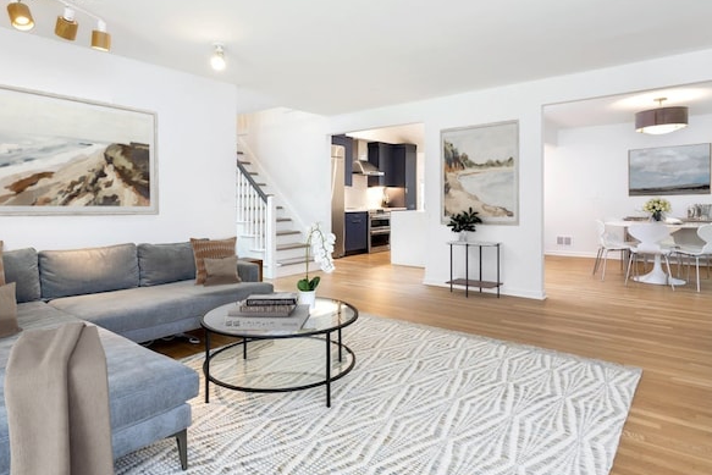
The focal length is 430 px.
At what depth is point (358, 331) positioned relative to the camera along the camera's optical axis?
3821mm

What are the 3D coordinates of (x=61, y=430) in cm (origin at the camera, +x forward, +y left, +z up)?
(138, 95, -62)

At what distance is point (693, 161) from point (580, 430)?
25.2 ft

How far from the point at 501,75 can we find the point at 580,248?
5.65 m

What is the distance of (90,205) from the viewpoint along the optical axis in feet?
12.7

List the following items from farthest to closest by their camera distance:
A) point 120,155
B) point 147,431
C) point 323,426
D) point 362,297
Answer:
point 362,297, point 120,155, point 323,426, point 147,431

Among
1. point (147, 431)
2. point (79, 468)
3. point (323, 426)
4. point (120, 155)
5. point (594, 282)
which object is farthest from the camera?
point (594, 282)

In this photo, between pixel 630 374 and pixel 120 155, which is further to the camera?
pixel 120 155

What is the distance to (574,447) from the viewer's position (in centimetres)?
203

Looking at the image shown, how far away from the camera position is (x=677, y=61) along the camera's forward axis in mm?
4204

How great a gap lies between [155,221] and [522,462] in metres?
3.86

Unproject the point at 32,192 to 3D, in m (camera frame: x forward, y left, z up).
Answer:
(3.52, 2.66, 0.37)

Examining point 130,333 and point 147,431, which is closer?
point 147,431

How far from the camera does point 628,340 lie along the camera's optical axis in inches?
142

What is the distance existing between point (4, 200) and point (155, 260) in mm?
1200

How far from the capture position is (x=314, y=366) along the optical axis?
9.66 ft

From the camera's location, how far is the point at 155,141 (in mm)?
4291

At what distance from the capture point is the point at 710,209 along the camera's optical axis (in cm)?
756

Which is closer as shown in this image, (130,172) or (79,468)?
(79,468)

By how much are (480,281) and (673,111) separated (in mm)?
3704

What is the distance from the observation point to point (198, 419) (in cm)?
227

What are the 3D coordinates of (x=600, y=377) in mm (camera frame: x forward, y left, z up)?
(2808, -1574, -905)

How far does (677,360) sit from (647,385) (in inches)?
25.1
